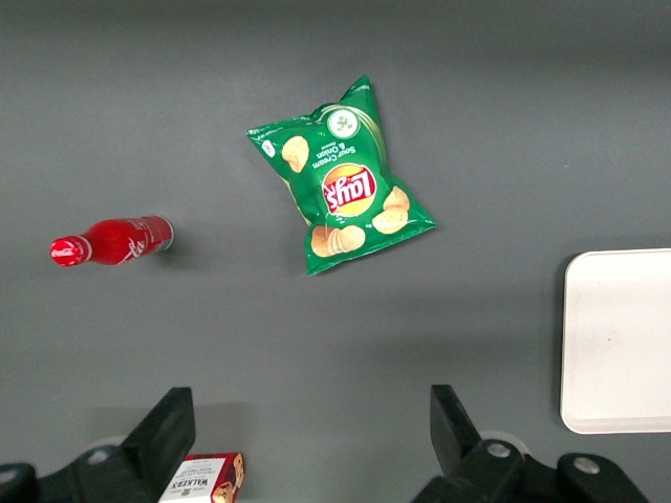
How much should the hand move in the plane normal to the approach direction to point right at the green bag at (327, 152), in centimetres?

right by 0.1 centimetres; up by 12.2 centimetres

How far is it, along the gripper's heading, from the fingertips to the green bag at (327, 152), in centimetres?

approx. 35.7 centimetres

